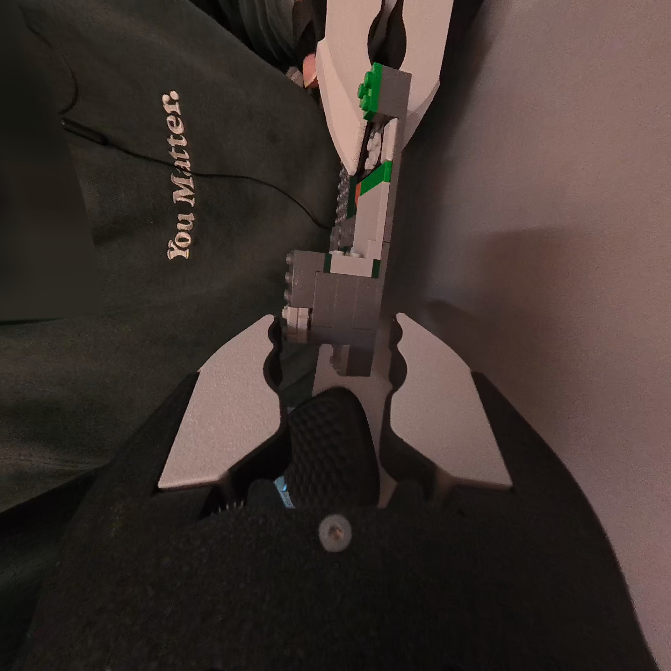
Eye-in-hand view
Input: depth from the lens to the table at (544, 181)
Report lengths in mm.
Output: About 153 mm.
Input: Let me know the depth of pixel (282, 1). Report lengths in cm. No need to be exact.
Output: About 25 cm.
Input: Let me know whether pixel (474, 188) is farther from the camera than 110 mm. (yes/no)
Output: Yes.
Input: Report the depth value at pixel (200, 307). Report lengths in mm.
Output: About 260 mm.
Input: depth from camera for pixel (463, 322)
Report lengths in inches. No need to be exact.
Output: About 7 in.
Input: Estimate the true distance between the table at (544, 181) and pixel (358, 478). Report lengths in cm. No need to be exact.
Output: About 25 cm.
